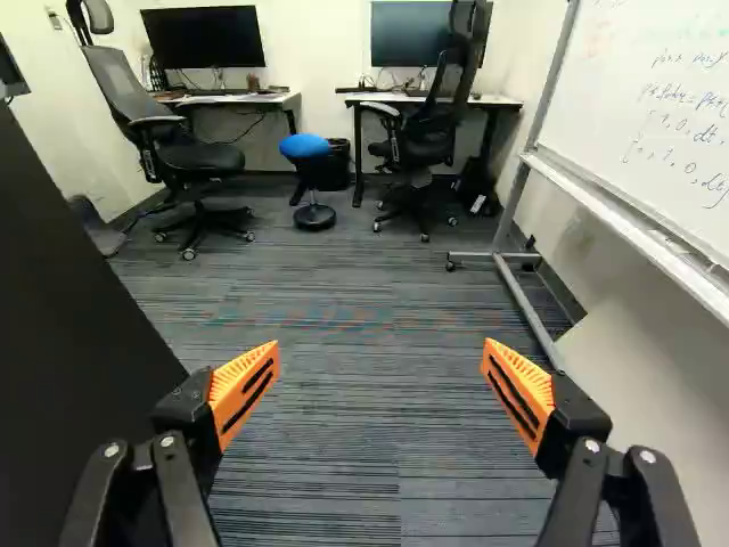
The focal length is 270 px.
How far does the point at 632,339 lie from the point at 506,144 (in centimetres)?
183.1

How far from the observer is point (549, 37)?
1.569 metres

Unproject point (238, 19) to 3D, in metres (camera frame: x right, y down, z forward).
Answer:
(-0.957, -1.862, 1.861)

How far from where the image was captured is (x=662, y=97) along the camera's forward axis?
2.088ft

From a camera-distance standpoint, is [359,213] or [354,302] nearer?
[354,302]

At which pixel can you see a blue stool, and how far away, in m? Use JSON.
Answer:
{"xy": [305, 146], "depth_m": 1.675}

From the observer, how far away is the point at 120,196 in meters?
2.043

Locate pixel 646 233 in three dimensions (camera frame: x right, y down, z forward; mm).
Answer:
(687, -132, 673)

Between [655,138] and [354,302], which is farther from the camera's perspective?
[354,302]

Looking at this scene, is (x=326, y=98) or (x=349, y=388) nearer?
(x=349, y=388)

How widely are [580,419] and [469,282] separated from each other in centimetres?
156.3

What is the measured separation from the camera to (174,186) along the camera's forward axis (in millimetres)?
1569

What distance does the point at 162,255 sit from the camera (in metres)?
1.767

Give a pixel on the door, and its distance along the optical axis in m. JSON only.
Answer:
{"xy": [68, 342], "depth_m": 0.416}

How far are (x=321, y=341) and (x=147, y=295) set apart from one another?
3.403 ft

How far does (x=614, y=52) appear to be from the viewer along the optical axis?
2.552 ft

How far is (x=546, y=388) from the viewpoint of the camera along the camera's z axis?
0.433ft

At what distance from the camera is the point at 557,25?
4.884ft

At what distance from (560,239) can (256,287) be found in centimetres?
171.8
